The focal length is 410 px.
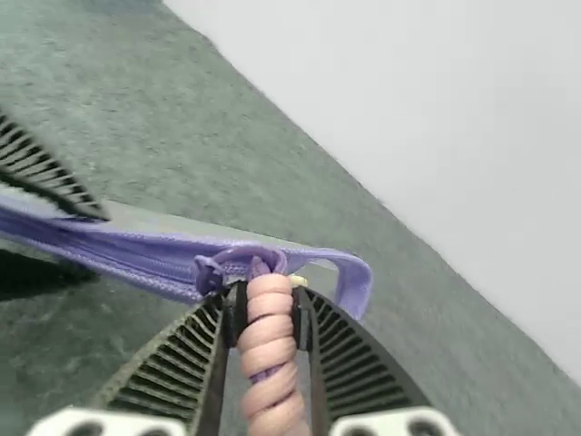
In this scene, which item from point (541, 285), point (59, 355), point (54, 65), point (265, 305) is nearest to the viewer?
point (265, 305)

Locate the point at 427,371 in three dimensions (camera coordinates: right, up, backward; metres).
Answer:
(0.129, -0.153, -0.414)

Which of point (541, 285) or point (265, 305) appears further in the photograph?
point (541, 285)

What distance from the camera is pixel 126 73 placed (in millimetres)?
446

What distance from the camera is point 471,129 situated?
0.47 meters

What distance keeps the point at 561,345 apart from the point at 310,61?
49.6 cm

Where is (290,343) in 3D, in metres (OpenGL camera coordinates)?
(-0.002, -0.035, -0.116)

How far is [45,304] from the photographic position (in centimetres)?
26.6

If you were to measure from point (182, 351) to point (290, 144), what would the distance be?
0.45 metres

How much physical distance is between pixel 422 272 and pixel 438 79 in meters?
0.23

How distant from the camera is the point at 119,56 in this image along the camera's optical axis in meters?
0.46

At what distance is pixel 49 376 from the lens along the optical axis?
9.57 inches

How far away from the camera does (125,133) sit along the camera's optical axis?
1.285ft

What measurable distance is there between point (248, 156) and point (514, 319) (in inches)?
16.33

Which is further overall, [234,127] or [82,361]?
[234,127]

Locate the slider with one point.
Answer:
(211, 275)

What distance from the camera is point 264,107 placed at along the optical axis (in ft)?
1.81

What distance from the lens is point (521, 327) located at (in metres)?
0.56
